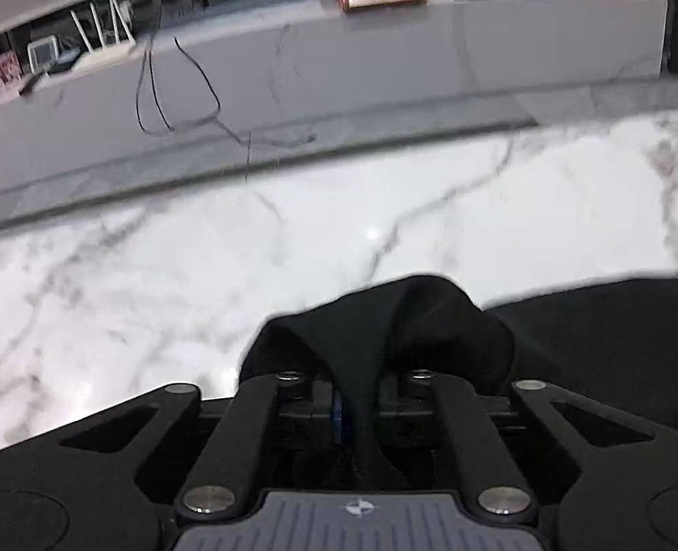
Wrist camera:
### For this image, determine the depth of pixel (x=338, y=537).
5.8 centimeters

### distance camera pixel (x=243, y=245)
36.9 centimeters

### Is pixel (x=74, y=373) or pixel (x=213, y=213) the nearer one?
pixel (x=74, y=373)

### How far is pixel (x=338, y=537) located from pixel (x=35, y=297)?
39.0 centimeters

### distance camera pixel (x=35, y=297)
35.9 centimeters

### Does the camera see pixel (x=428, y=208) at a greater distance than pixel (x=185, y=16)?
no

### Pixel (x=213, y=213) from pixel (x=74, y=373), distance?
17.5 centimeters

